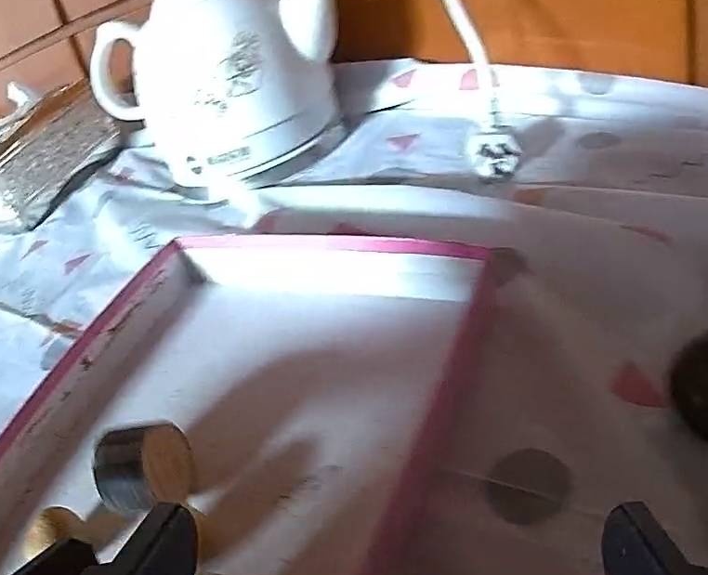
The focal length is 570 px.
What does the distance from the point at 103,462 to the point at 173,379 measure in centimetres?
8.0

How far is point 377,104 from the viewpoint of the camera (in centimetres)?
46.6

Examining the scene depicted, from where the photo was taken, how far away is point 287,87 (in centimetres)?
38.9

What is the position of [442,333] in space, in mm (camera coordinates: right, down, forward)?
(38, 20, 242)

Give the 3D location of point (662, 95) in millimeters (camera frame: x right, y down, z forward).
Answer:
(214, -142, 347)

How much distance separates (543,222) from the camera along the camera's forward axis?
27.2cm

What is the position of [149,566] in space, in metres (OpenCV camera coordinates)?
(-0.036, 0.046, 0.085)

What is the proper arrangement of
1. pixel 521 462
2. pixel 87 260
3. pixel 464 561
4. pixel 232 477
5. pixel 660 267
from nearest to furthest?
pixel 464 561 → pixel 521 462 → pixel 232 477 → pixel 660 267 → pixel 87 260

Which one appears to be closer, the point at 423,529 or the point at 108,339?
the point at 423,529

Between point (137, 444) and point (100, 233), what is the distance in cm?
30.4

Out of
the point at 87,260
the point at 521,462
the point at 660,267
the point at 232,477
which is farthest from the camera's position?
the point at 87,260

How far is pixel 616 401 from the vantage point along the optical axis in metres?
0.196

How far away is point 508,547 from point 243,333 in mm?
166

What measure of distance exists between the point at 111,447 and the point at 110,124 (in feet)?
1.674

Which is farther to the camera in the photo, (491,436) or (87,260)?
(87,260)

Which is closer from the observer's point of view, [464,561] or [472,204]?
[464,561]

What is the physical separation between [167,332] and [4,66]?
86.1 cm

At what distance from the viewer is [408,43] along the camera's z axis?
464mm

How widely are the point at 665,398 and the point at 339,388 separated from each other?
0.131 m

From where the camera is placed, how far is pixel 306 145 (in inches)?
16.61

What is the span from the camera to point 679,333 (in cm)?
21.3

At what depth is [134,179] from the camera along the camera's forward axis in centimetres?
51.4

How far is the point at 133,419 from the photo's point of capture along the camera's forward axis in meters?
0.251
